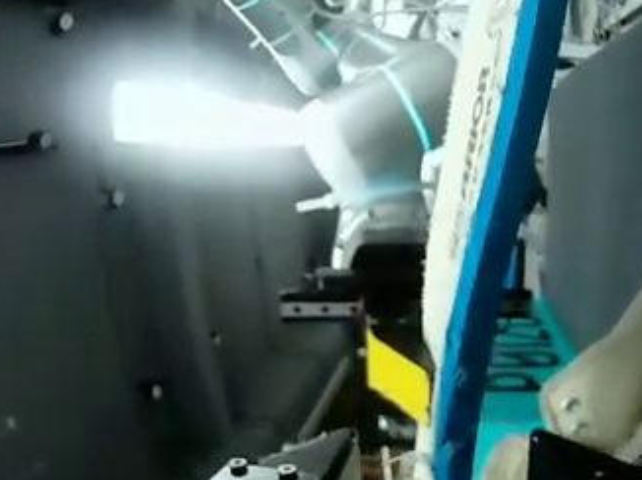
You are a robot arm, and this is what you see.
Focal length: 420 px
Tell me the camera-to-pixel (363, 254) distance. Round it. 23 centimeters
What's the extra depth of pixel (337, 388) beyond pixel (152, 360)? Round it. 178 centimeters
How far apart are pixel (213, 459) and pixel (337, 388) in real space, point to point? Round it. 182 centimeters
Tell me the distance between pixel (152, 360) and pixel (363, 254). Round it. 321 centimeters
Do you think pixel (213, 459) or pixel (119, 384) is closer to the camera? pixel (119, 384)
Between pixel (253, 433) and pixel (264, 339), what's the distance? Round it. 108 centimeters
